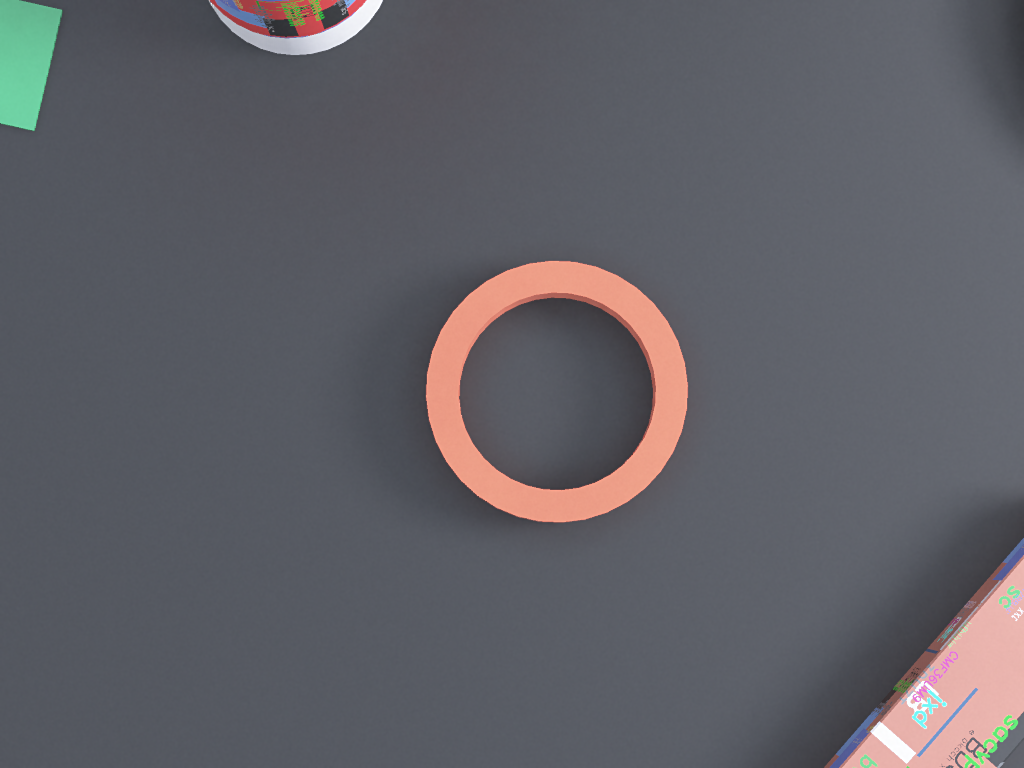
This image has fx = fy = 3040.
Tell me how far into the scene the spot at pixel [580, 279] sits, measured from the camera.
Options: 116.8 cm | 79.7 cm | 171.3 cm
Answer: 116.8 cm
How long would a straight line from the spot at pixel [580, 279] to the spot at pixel [449, 403] be?
Options: 3.5 cm | 6.9 cm
Answer: 6.9 cm
What's the z-distance of the spot at pixel [537, 491] from the camera?
Options: 116.4 cm | 24.9 cm | 53.8 cm | 11.5 cm
Answer: 116.4 cm
The spot at pixel [608, 551] — depth?
Options: 465.2 cm | 921.1 cm | 118.7 cm | 235.0 cm
Answer: 118.7 cm
What depth does the camera see the spot at pixel [922, 372] at?
Options: 226.1 cm | 429.6 cm | 62.7 cm | 119.1 cm
Answer: 119.1 cm
From the camera, how far is the spot at pixel [449, 403]?
Options: 116.6 cm | 184.1 cm | 290.8 cm | 459.2 cm
Answer: 116.6 cm
what depth is the spot at pixel [475, 486] at
Options: 173.7 cm | 116.4 cm | 78.0 cm
Answer: 116.4 cm
